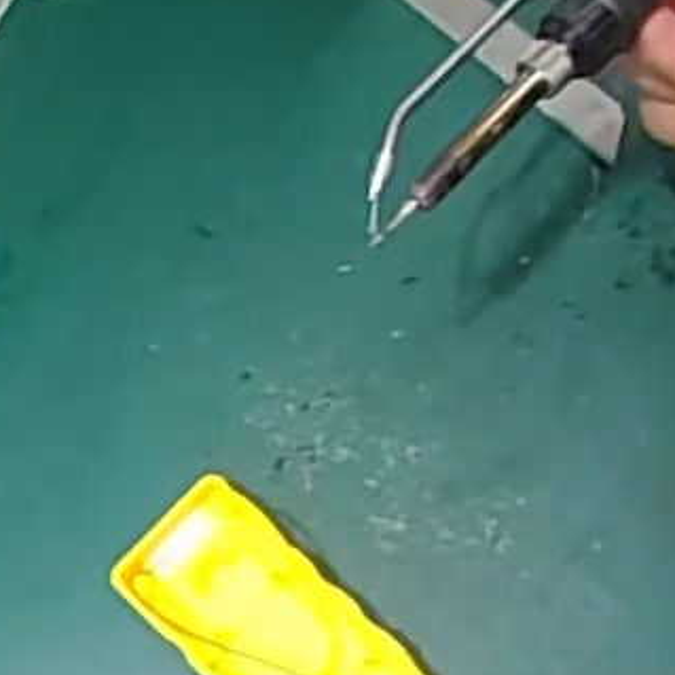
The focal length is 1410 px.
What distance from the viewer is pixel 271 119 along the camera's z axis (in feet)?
1.533

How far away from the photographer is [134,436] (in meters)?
0.434

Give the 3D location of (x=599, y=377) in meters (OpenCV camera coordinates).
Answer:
(0.079, 0.012, 0.424)

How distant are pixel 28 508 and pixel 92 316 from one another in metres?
0.064

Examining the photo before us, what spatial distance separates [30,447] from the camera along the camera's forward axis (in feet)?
1.434

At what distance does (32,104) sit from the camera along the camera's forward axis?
472mm

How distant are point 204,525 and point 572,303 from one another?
132mm

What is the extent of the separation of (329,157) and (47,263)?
0.097 metres

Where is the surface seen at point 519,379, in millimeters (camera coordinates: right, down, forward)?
(55, 13, 426)

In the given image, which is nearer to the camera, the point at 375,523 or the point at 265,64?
the point at 375,523

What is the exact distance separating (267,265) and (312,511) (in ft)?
0.266

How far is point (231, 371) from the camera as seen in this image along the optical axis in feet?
1.439

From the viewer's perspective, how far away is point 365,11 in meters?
0.475

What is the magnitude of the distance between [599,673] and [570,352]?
0.096 m

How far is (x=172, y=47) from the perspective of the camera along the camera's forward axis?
0.475 m

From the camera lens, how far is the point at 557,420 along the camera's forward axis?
1.384ft

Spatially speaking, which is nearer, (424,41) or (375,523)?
(375,523)

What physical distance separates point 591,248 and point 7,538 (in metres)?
0.200

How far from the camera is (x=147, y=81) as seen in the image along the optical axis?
0.472m

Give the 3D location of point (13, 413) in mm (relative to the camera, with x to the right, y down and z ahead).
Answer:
(-101, 24, 440)
